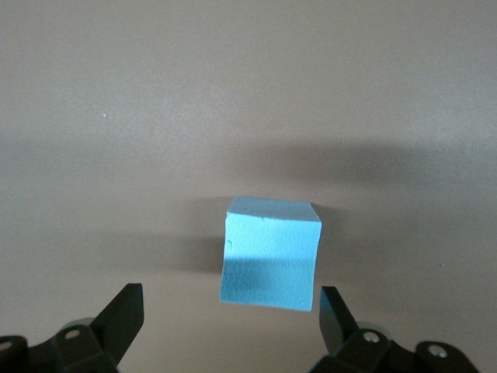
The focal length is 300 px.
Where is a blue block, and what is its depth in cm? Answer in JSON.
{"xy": [272, 241], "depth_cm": 17.8}
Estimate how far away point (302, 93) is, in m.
0.227
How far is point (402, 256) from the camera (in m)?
0.243
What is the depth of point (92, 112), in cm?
23.5
